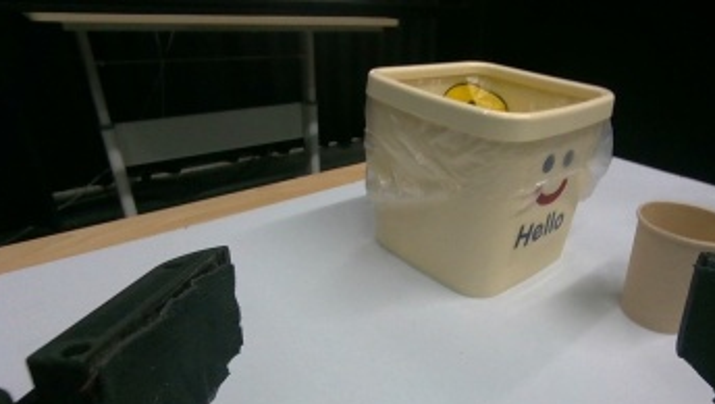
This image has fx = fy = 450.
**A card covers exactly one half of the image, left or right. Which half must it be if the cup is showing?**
left

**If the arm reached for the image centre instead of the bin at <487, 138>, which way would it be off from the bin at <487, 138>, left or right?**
left

